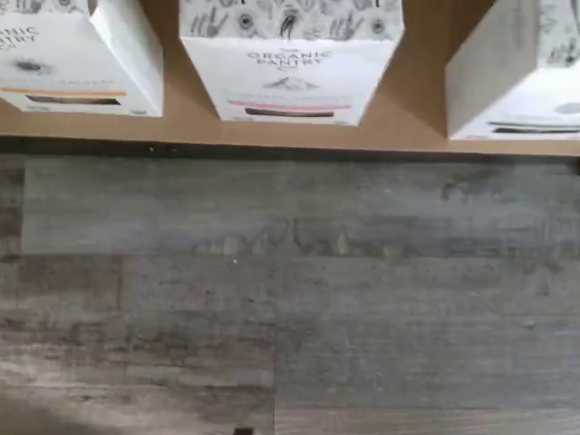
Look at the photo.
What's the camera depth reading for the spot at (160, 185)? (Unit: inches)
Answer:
21.3
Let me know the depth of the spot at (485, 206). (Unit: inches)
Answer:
21.5
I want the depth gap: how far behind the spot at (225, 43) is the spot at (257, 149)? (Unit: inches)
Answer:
9.5
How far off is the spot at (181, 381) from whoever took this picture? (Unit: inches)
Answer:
20.6
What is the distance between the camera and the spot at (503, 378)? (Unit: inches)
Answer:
20.9
